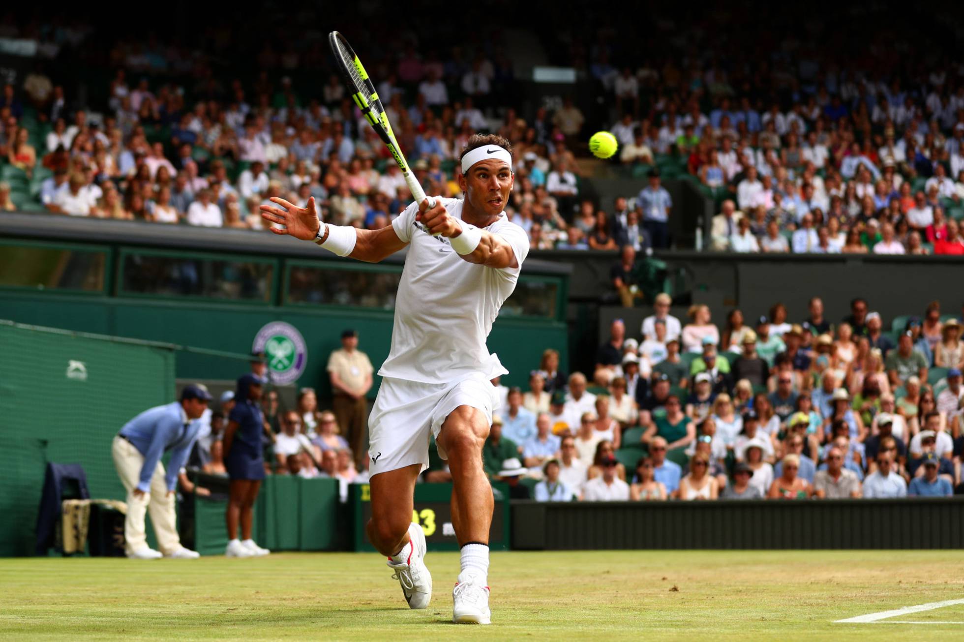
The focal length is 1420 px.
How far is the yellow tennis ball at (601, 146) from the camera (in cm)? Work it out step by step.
Edge pixels: (588, 145), (618, 145)
Real size ~ 15.4 cm
Size in pixels = 618 - 588 = 30 px
Depth = focal length * real size / size in pixels = 1420 * 15.4 / 30 = 728.9 cm
